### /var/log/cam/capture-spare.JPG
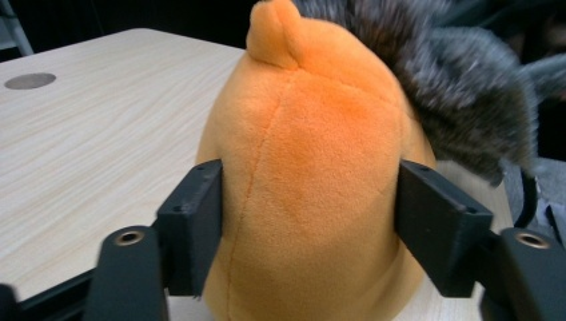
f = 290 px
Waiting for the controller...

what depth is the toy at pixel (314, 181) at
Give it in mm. 83
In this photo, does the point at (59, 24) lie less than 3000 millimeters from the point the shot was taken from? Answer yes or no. Yes
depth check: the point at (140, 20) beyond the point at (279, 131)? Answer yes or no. Yes
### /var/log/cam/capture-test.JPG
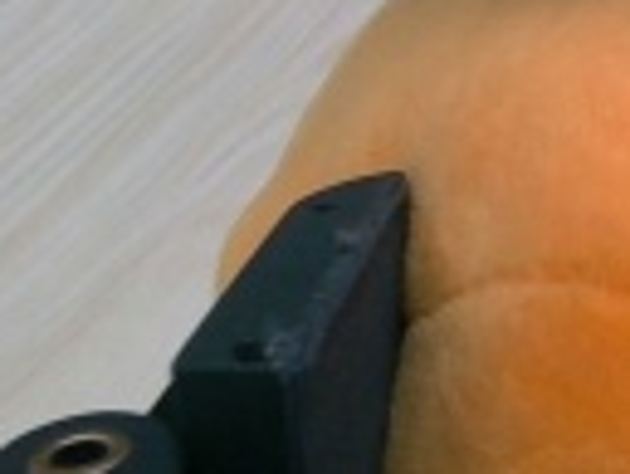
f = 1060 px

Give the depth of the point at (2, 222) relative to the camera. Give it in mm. 261
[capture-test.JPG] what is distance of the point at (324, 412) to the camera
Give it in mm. 73
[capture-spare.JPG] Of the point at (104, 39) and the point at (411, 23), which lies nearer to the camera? point at (411, 23)
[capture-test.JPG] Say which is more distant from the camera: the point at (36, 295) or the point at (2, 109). point at (2, 109)
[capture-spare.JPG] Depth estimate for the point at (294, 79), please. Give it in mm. 88
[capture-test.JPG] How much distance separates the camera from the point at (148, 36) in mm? 297
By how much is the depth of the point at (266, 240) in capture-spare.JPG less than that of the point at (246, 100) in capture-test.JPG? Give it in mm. 188
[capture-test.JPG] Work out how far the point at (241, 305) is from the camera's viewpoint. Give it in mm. 76
